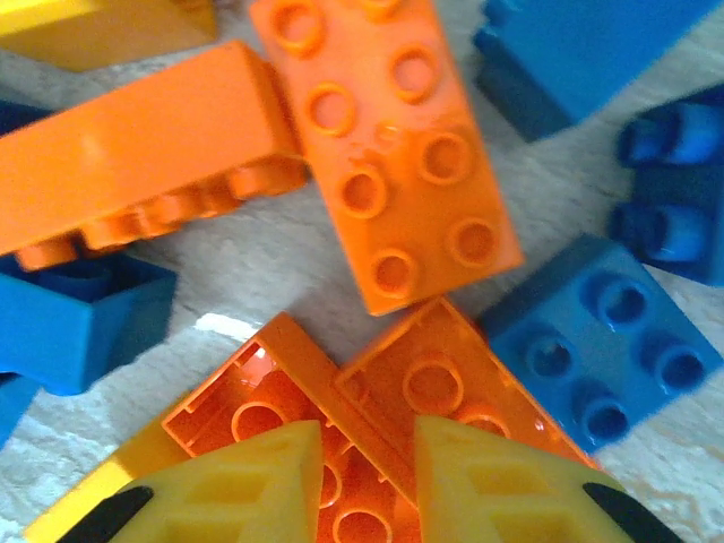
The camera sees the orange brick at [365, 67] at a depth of 7.8 cm.
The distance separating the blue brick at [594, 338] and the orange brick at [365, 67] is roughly 6.6 cm.
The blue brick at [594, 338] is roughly 3.1 cm across.
